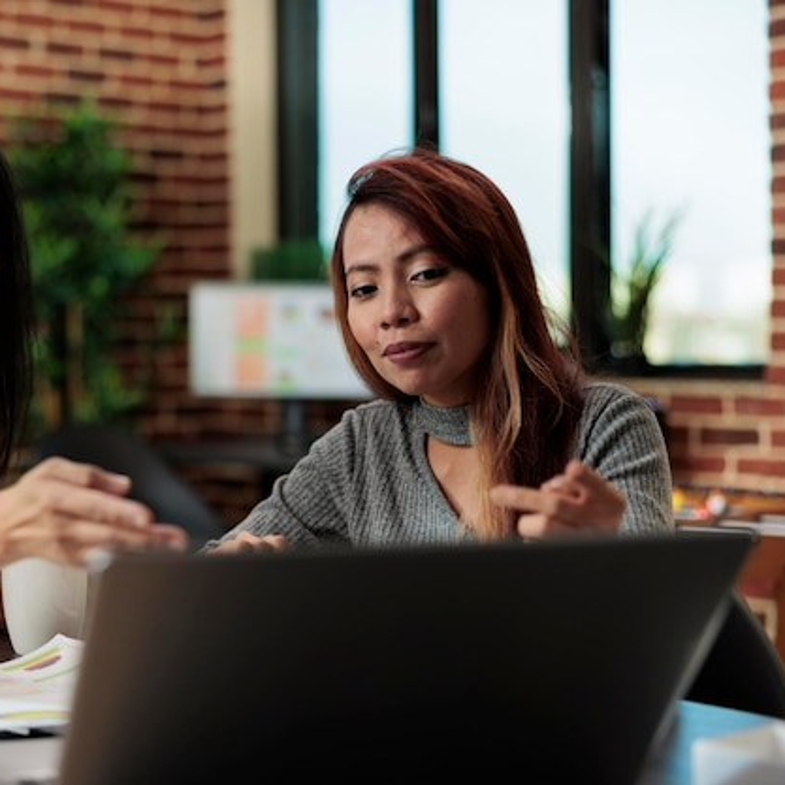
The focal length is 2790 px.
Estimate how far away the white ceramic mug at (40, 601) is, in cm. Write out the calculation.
Edges: (26, 558), (26, 654)
Actual span ≈ 8.5 cm
Span in pixels = 654 - 558 = 96 px
Depth = focal length · actual span / span in pixels = 2790 · 8.5 / 96 = 247.0 cm
